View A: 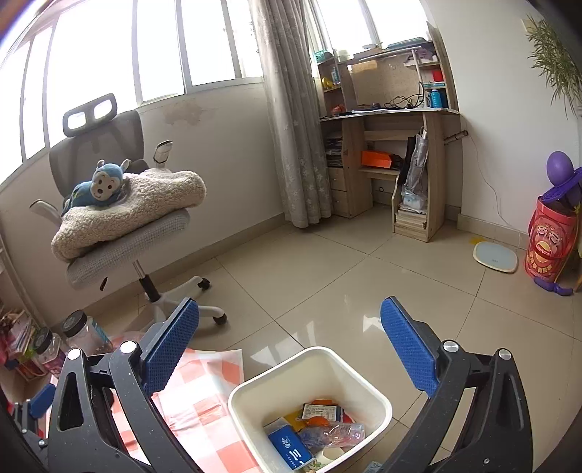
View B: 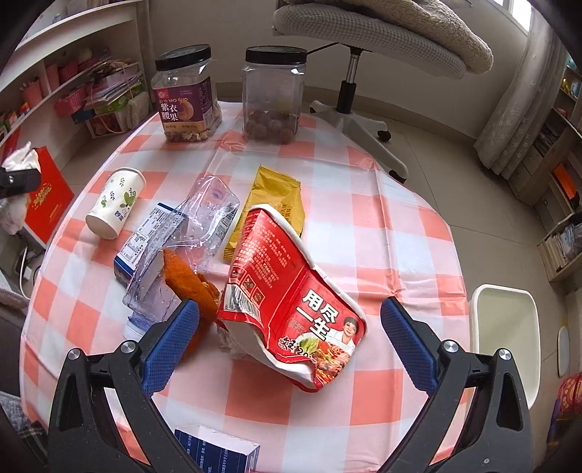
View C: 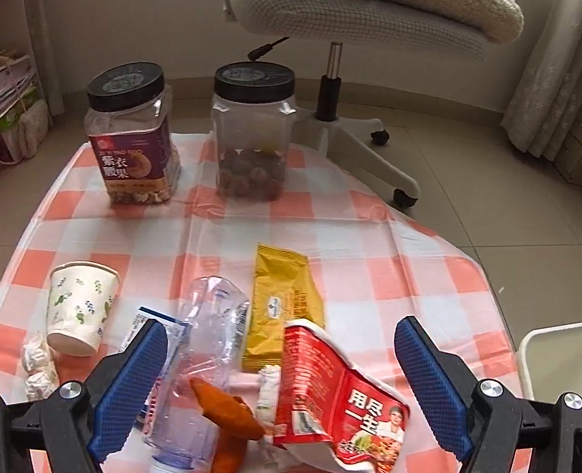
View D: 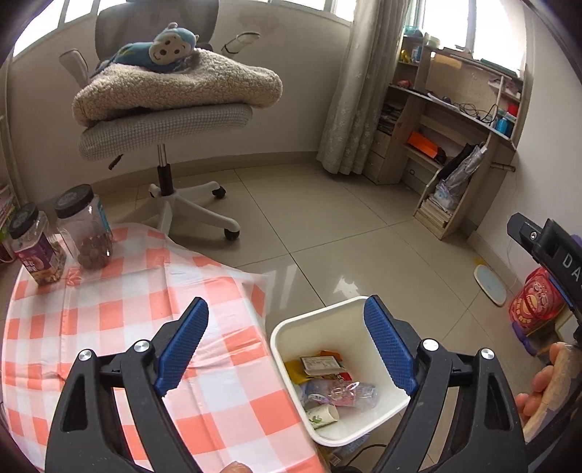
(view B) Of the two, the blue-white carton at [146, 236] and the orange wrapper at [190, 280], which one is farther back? the blue-white carton
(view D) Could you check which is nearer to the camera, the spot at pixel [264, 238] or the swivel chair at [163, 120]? the swivel chair at [163, 120]
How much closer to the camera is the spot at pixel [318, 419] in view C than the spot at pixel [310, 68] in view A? 997 millimetres
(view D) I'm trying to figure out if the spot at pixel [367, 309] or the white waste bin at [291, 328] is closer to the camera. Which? the spot at pixel [367, 309]
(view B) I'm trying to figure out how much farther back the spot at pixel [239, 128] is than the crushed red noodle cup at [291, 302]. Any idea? approx. 207 millimetres
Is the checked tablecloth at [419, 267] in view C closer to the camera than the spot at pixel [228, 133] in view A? yes
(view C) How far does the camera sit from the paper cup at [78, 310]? approx. 242 millimetres
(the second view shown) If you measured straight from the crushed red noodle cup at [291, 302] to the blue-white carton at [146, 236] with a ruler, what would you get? approx. 178 millimetres
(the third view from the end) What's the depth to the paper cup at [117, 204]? approx. 207 millimetres
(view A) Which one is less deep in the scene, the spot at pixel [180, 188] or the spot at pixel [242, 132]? the spot at pixel [180, 188]
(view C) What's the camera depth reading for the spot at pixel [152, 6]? approx. 878 millimetres
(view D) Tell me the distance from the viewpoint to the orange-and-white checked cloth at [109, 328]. approx. 275 millimetres
